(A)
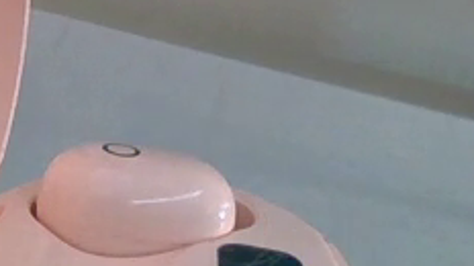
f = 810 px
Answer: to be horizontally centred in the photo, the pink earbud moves right.
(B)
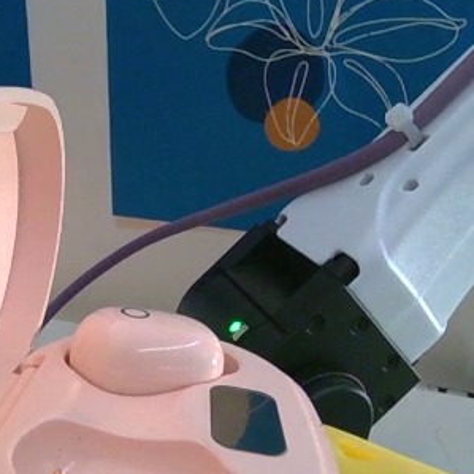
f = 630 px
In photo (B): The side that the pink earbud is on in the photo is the left.
